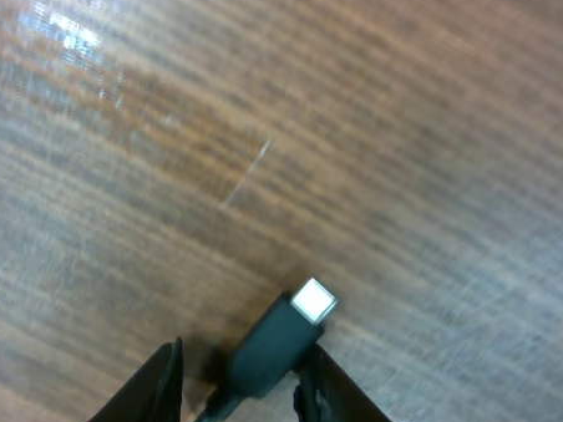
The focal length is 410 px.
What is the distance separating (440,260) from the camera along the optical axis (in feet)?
0.29

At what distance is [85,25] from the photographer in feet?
0.25

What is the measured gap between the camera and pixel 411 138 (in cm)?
8.2

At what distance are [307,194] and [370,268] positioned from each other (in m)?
0.02

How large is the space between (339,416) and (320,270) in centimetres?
3.3

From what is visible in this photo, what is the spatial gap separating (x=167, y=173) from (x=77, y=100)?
0.077 ft

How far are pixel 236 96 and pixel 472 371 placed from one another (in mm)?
82

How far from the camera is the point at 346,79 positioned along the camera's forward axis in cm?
7.9

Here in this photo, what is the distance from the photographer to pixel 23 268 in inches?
3.52

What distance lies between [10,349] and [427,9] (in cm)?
12.1

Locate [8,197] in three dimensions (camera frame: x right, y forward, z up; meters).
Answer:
(-0.061, 0.084, 0.003)

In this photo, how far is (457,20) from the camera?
7.6 cm

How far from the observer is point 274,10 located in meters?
0.07

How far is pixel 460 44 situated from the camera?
0.08 metres

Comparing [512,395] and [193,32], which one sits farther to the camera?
[512,395]

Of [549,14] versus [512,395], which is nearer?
[549,14]

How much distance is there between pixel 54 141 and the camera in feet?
0.27

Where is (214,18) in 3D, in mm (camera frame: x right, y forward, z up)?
(-13, 75, 36)

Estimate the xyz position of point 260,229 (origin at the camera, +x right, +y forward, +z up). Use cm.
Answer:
(-0.5, 8.7, -0.4)

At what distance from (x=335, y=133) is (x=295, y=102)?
0.033ft
